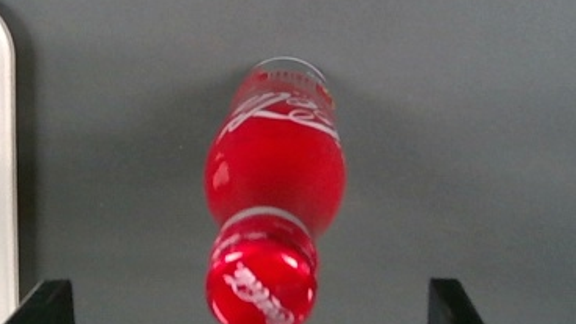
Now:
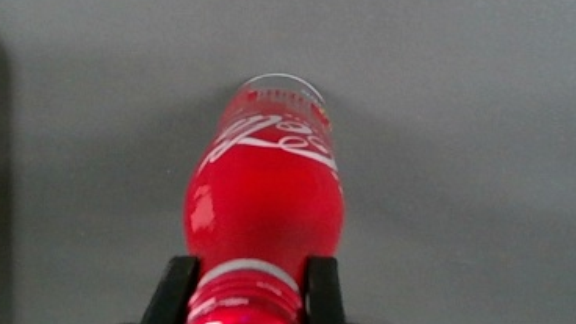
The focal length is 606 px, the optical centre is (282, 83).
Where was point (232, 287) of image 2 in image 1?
[252, 226]
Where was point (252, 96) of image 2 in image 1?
[263, 76]
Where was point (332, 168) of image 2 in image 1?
[336, 138]
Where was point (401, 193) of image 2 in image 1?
[395, 165]
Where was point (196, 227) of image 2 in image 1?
[217, 185]
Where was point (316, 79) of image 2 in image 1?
[317, 61]
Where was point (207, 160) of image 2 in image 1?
[225, 130]
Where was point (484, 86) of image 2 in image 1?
[470, 67]
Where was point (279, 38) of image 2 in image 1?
[283, 24]
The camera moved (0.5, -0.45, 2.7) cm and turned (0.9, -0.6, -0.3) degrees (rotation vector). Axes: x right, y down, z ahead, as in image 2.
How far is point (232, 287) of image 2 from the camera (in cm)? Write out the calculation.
In image 1: (252, 226)
Lens distortion: small
Without the rotation = (252, 226) rotated by (-0.9, 0.6, 0.3) degrees = (257, 236)
Parallax in y = 236 - 287 = -51 px
Pixels from centre = 236 - 83 = 153 px
Depth = (focal length * move down - pixels from centre * move ahead) / parallax = (606 * (-0.45) - 153 * 2.7) / (-51) = (-272.7 - 413.1) / (-51) = -685.8 / (-51) = 13.4 cm
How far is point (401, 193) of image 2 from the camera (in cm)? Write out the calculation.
In image 1: (395, 165)
Lens distortion: small
Without the rotation = (395, 165) rotated by (-0.9, 0.6, 0.3) degrees = (401, 176)
Parallax in y = 176 - 193 = -17 px
Pixels from centre = 176 - 83 = 93 px
Depth = (focal length * move down - pixels from centre * move ahead) / parallax = (606 * (-0.45) - 93 * 2.7) / (-17) = (-272.7 - 251.1) / (-17) = -523.8 / (-17) = 30.8 cm
